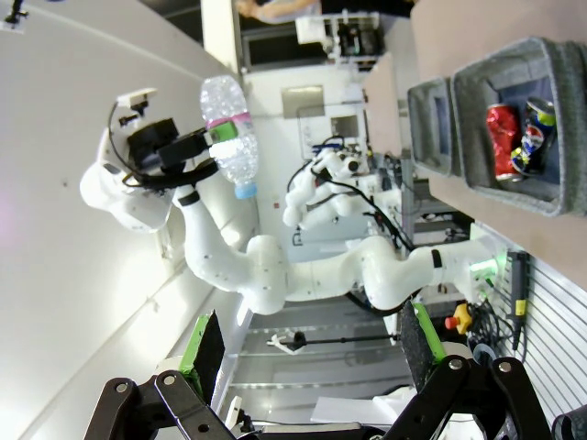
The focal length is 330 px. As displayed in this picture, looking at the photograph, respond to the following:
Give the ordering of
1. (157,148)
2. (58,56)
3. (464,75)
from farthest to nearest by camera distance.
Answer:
(58,56), (464,75), (157,148)

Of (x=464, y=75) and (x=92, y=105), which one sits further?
(x=92, y=105)

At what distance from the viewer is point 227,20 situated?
541.1 centimetres

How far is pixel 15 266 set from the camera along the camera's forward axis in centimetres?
123.2

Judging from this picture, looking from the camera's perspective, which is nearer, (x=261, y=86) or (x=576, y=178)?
(x=576, y=178)

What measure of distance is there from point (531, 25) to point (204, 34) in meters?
6.432

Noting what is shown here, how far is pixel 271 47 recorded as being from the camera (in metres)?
5.968

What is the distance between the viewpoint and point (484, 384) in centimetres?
9.1

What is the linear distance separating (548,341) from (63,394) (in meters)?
2.111

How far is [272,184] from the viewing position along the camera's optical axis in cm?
635.9

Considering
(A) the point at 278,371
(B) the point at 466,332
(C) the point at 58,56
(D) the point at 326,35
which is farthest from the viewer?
(D) the point at 326,35

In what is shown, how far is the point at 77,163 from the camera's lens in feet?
5.796

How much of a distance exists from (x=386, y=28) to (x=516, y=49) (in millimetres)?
4763

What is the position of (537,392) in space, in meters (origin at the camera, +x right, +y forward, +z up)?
(0.590, 0.579, -0.396)

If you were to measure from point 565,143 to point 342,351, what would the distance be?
403.9 centimetres

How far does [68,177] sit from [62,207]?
19.4 cm

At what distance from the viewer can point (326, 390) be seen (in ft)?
11.246

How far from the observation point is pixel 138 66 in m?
2.489

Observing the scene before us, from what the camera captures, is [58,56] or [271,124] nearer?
[58,56]

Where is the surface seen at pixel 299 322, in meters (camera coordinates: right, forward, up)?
(0.103, 4.616, -1.326)

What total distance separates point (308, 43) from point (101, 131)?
16.910ft

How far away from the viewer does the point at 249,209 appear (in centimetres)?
574.1

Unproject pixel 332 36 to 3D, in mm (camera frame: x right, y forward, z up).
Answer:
(695, 5127, 3313)
